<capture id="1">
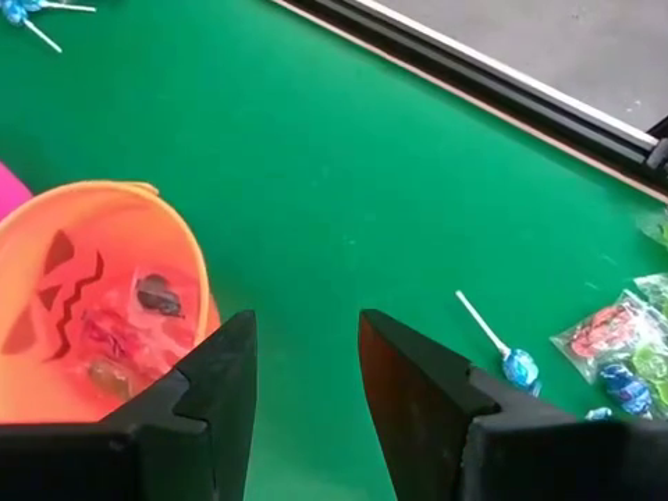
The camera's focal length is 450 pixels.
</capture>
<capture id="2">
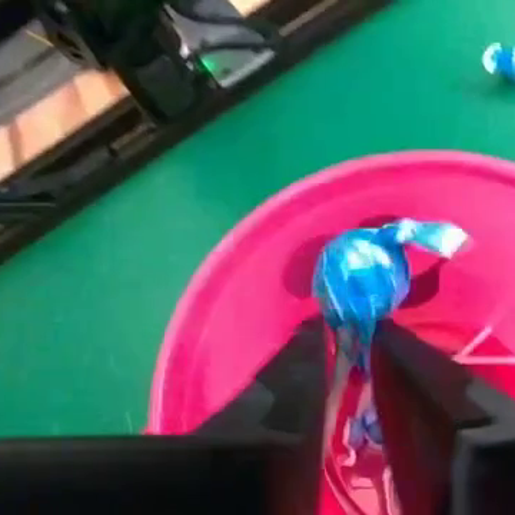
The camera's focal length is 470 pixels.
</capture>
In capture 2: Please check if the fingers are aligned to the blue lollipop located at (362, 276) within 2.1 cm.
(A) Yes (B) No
A

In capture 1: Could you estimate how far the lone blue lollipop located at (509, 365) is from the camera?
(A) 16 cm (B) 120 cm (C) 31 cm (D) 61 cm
C

